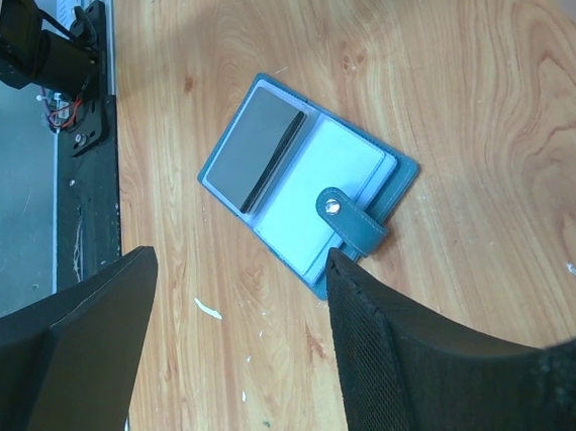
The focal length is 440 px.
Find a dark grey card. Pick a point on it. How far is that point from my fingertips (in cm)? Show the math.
Where the fingertips would meet: at (236, 257), depth ~ 14.9 cm
Dark grey card: at (265, 129), depth ~ 32.5 cm
Ahead = object depth - fingertip depth = 32.5 - 14.9 = 17.6 cm
Right of the fingertips ~ 1.5 cm
Down from the fingertips ~ -7.2 cm
Total distance = sqrt(ahead**2 + right**2 + down**2) = sqrt(17.6**2 + 1.5**2 + (-7.2)**2) = 19.1 cm
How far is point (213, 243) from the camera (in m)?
0.356
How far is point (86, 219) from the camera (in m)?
0.483
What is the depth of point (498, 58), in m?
0.242
